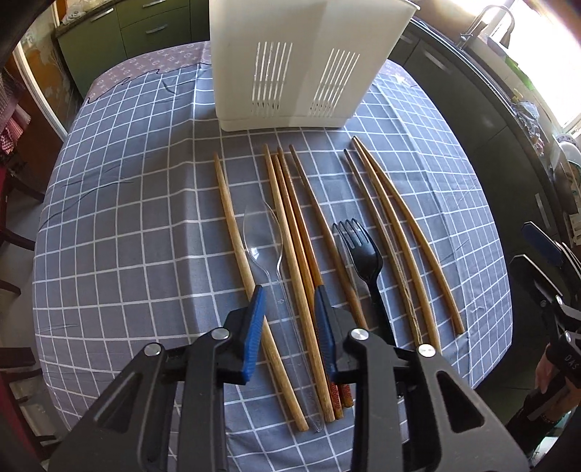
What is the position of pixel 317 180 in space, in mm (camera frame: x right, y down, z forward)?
(25, -50, 189)

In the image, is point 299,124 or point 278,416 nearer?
point 278,416

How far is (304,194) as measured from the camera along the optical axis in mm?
183

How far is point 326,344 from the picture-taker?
7.9 centimetres

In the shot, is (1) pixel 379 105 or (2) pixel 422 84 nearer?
(1) pixel 379 105

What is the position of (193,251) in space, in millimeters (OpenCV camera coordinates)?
(-70, 10, 153)

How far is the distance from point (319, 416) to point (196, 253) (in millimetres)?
157

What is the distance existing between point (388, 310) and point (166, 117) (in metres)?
0.283

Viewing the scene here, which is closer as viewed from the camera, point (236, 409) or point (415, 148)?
point (236, 409)

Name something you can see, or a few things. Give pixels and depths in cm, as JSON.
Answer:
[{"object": "desk", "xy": [145, 217], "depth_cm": 15.3}]

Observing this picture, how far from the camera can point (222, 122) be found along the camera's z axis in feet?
0.578

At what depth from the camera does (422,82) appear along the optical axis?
541 mm

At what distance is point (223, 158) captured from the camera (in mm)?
181

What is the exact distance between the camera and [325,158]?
0.199m

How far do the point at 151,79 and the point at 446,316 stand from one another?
454 mm

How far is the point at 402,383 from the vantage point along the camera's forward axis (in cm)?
6.3

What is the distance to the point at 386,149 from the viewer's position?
0.723 feet

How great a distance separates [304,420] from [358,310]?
0.317 ft
